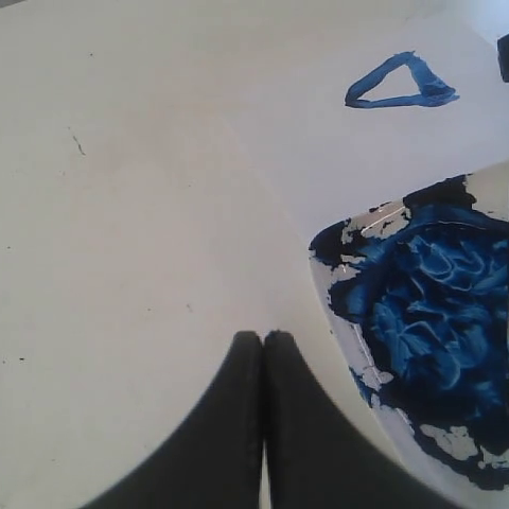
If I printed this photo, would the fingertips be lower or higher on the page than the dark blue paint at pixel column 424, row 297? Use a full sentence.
The fingertips are lower in the photo.
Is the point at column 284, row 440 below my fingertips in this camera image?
Yes.
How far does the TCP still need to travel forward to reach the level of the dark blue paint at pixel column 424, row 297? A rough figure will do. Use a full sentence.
Along where the gripper points, the separation between its tips and the dark blue paint at pixel column 424, row 297 is 0.24 metres.
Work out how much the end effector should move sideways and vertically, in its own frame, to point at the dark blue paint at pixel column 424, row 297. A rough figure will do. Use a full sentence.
To line the gripper up with the dark blue paint at pixel column 424, row 297 in its own frame, it should move 0.12 metres to the right and 0.11 metres down.
